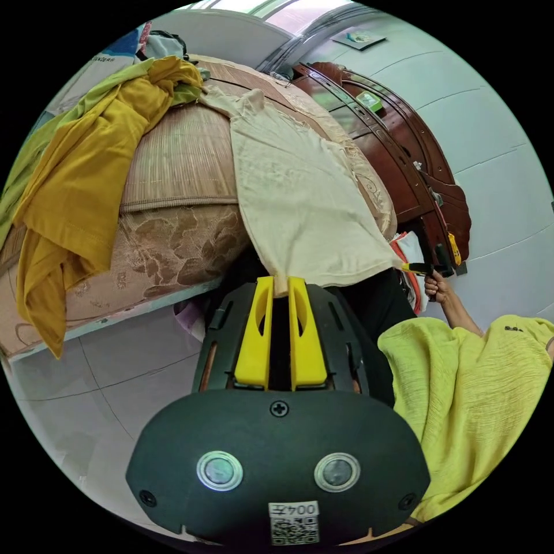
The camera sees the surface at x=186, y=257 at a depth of twenty-seven centimetres.
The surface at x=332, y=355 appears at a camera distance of seven centimetres.
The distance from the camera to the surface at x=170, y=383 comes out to sixty-four centimetres.
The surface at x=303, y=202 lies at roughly forty-one centimetres from the camera.
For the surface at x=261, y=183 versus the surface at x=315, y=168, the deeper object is the surface at x=315, y=168.
